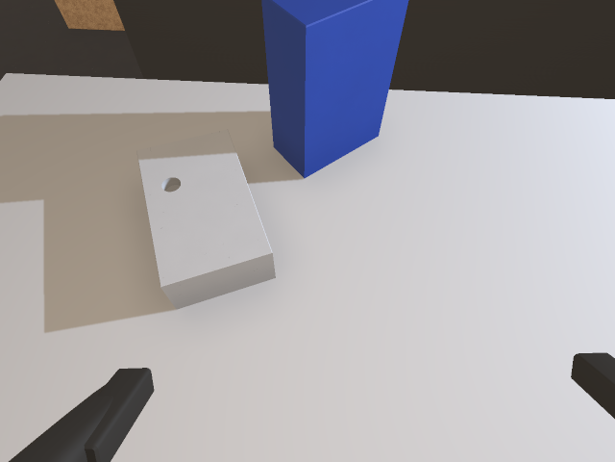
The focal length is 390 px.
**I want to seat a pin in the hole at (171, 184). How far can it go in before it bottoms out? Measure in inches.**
~0.4 inches.

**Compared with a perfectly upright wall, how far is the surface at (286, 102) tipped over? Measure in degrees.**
~0 degrees.

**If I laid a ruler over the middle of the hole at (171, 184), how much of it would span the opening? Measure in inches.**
~0.6 inches.

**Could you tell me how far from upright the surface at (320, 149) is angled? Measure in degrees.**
~0 degrees.

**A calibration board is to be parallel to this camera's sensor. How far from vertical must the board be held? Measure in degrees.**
~57 degrees.

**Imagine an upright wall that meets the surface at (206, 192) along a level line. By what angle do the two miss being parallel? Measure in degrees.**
~90 degrees.

